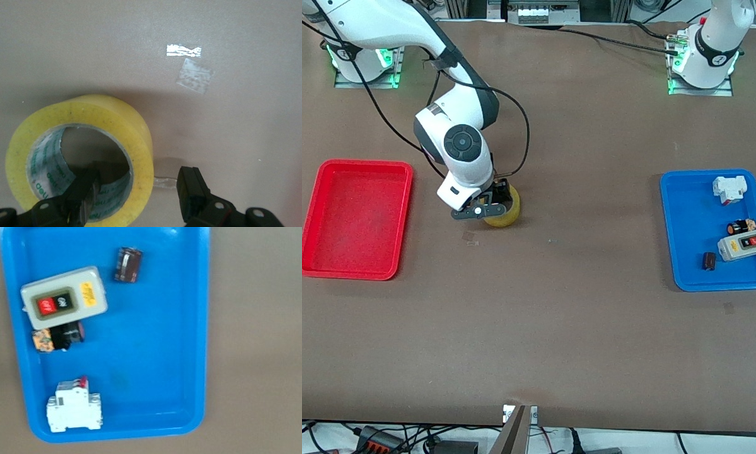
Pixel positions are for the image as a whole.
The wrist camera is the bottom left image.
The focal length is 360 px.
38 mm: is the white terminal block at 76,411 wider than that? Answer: yes
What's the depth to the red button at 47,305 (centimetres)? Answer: roughly 44.8 cm
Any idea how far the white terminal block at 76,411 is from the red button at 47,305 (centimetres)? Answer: roughly 16.2 cm
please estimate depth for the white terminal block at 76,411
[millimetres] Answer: roughly 520 mm
